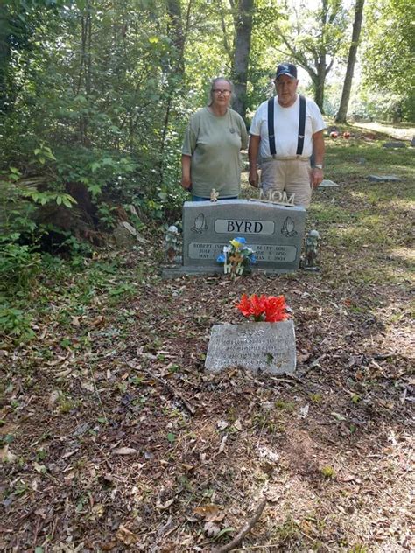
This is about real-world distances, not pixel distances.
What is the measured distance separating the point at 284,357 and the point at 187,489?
1218 mm

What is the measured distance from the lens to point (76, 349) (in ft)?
11.0

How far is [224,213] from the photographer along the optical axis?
181 inches

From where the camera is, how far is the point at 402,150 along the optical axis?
14227 mm

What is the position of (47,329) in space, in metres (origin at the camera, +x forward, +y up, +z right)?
(3.54, -0.44, -1.33)

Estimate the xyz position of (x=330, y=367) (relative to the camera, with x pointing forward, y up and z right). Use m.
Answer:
(3.10, -0.66, 0.90)

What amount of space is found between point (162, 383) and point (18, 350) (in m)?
1.18

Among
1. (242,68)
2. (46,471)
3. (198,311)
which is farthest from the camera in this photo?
(242,68)

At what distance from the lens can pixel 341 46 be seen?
22656 millimetres

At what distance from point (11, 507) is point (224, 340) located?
170 cm

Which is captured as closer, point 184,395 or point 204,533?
point 204,533

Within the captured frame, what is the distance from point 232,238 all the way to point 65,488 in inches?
123

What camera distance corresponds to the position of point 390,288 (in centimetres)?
446

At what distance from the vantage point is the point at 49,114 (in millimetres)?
4848

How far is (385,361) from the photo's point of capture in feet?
10.4

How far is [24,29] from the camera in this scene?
4.72 metres

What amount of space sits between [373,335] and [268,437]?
5.09 ft

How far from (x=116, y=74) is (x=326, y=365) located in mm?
4535

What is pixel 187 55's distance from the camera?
7.18 meters

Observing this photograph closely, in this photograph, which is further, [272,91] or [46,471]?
[272,91]

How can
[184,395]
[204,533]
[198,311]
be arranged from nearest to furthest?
[204,533]
[184,395]
[198,311]

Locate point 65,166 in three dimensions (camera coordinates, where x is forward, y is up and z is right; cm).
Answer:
(471, 122, -158)

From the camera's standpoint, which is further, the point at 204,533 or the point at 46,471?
the point at 46,471
